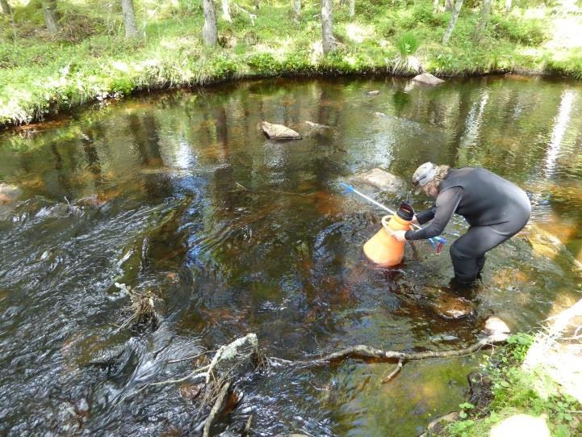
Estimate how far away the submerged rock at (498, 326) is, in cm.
432.4
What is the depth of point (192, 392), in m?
3.701
